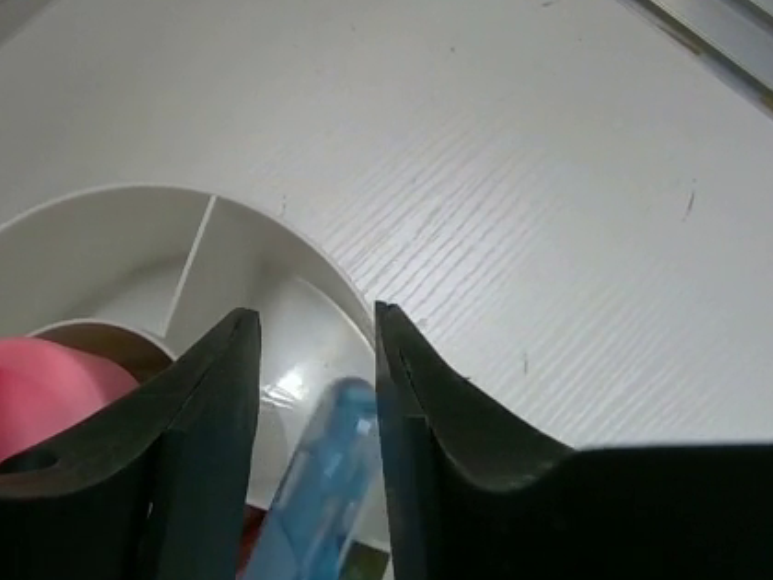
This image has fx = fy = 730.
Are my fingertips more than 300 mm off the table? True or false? false
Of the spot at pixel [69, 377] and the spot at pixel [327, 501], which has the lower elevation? spot at pixel [327, 501]
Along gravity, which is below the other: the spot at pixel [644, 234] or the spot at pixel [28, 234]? spot at pixel [644, 234]
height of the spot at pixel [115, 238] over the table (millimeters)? 70
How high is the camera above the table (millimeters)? 282
